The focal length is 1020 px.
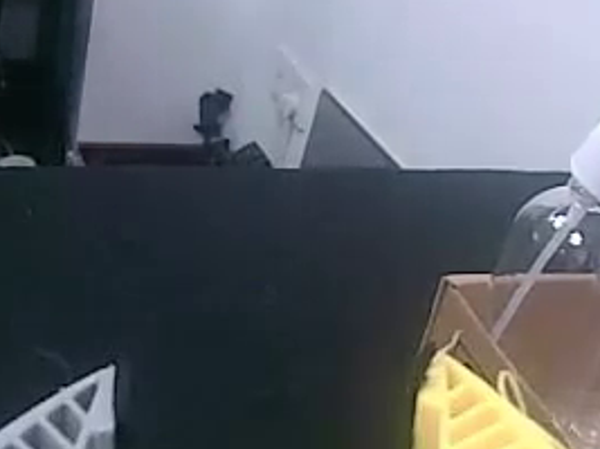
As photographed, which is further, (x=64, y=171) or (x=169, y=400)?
(x=64, y=171)

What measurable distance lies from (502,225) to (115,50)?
1.75 m

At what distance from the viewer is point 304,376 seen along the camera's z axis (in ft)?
1.29

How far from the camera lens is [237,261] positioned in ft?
1.50

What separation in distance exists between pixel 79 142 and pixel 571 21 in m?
1.37

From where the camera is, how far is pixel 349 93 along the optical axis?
5.545 feet

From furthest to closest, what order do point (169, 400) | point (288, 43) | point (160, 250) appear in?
point (288, 43), point (160, 250), point (169, 400)

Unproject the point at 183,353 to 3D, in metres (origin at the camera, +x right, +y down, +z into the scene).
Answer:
(-0.045, 0.050, 0.390)

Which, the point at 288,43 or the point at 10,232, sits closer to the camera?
the point at 10,232

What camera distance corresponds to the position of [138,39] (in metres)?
2.16

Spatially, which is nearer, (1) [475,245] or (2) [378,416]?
(2) [378,416]

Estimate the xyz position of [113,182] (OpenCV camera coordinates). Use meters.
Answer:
(-0.091, -0.020, 0.495)

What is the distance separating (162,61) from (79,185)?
1.75 meters

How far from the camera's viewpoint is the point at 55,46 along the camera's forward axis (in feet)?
7.08

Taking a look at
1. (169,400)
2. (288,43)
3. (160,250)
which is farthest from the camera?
(288,43)

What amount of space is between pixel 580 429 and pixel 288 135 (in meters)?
1.60

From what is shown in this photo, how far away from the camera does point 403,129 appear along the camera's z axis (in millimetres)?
1509

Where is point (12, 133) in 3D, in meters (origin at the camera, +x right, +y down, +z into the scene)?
(-0.648, -0.205, 2.271)

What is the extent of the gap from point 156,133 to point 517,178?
5.737 feet

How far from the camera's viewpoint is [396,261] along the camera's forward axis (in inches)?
19.14

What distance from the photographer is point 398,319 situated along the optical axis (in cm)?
44.2

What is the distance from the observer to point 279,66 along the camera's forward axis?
6.509ft

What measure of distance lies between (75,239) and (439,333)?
172 millimetres
